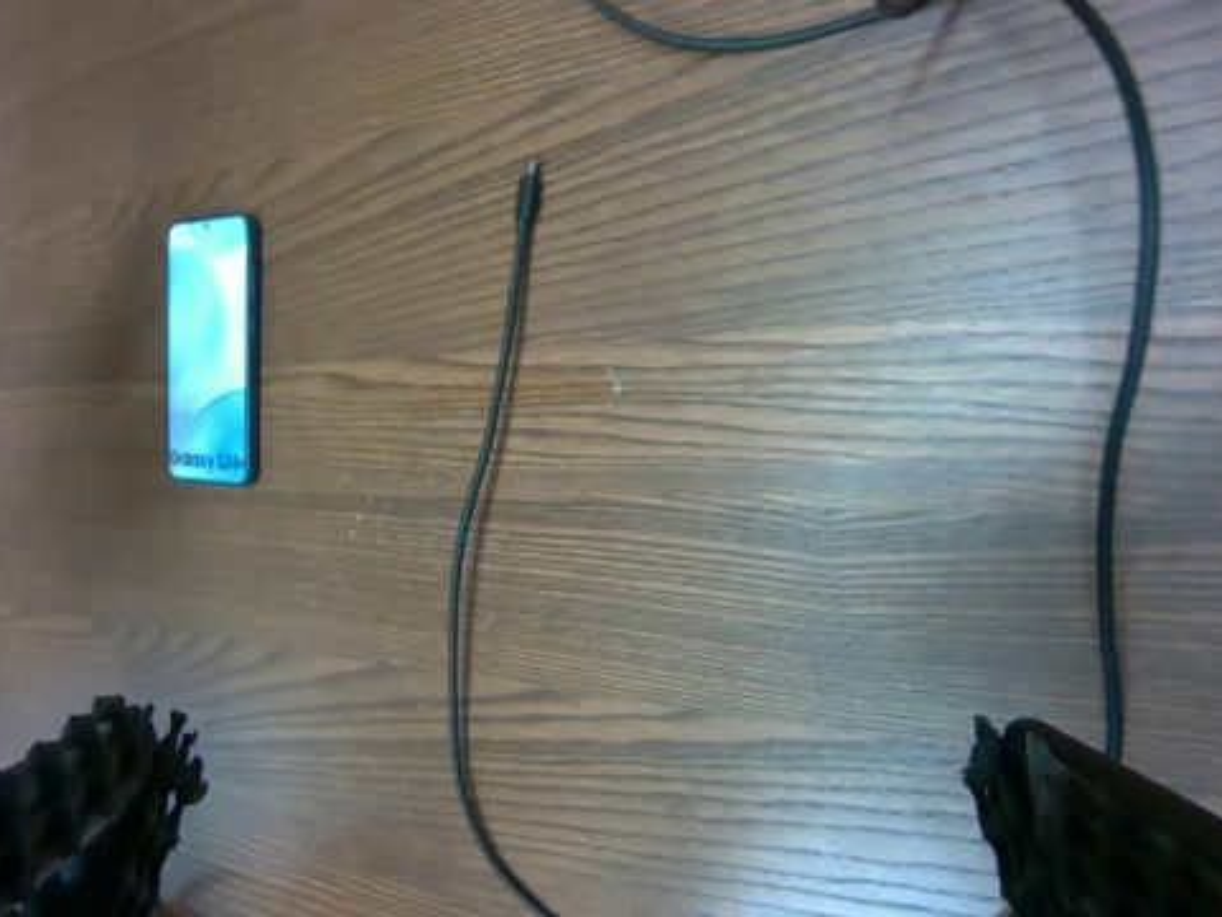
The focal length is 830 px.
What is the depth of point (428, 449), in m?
0.42
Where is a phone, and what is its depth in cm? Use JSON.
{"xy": [212, 243], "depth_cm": 48.3}
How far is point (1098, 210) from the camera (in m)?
0.28
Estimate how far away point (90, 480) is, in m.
0.57
